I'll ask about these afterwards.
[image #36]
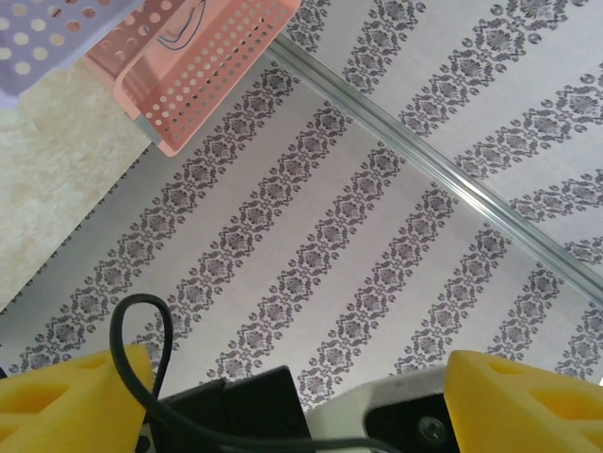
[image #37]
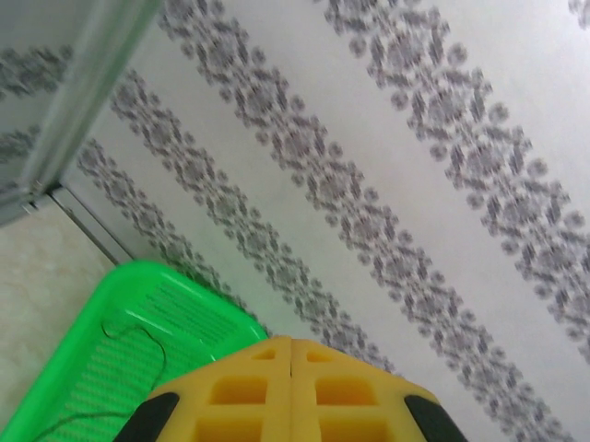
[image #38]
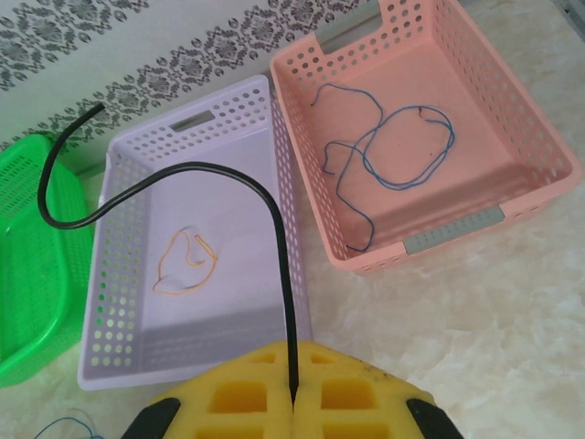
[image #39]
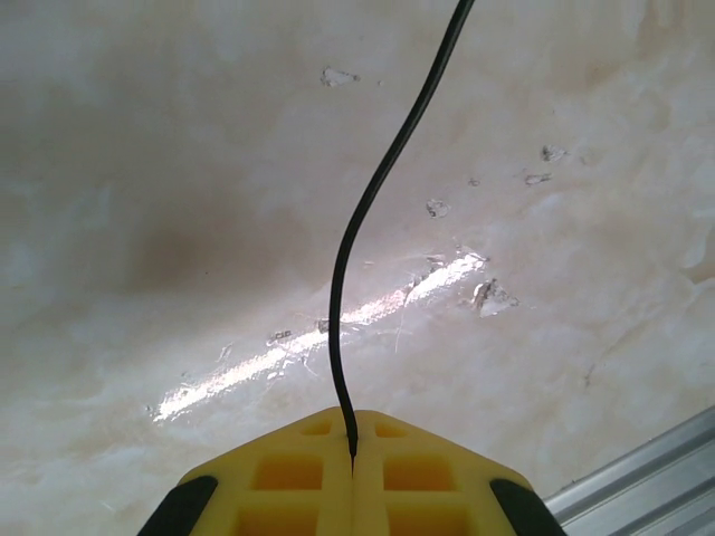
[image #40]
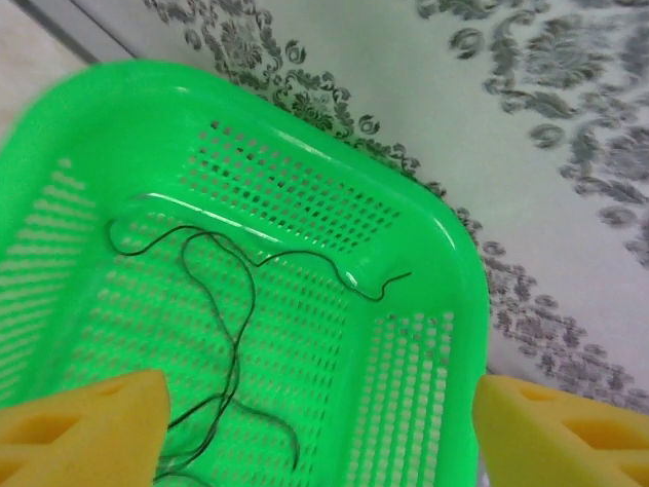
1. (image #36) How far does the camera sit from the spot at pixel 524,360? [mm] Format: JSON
{"result_mm": 713}
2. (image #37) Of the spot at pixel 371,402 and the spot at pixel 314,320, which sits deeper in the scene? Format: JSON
{"result": "spot at pixel 314,320"}
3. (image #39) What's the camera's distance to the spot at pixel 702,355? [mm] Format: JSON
{"result_mm": 195}
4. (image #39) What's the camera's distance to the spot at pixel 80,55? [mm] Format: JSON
{"result_mm": 119}
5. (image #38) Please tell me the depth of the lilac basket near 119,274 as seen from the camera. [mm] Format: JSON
{"result_mm": 463}
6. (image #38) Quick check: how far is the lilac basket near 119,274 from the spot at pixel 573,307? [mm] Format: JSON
{"result_mm": 493}
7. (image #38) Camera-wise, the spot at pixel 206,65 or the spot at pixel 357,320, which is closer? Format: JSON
{"result": "spot at pixel 357,320"}
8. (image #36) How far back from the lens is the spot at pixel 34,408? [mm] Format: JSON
{"result_mm": 71}
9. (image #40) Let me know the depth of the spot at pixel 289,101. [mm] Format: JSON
{"result_mm": 264}
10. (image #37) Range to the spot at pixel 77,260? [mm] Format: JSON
{"result_mm": 514}
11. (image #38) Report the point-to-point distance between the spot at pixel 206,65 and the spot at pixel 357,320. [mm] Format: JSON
{"result_mm": 417}
